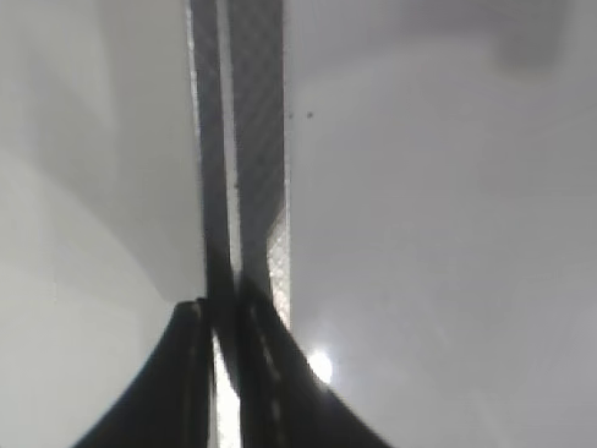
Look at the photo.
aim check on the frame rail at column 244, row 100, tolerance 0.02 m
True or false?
false

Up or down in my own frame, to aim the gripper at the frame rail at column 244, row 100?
Shift up.

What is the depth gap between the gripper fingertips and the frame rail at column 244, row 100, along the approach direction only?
Something like 1 cm.

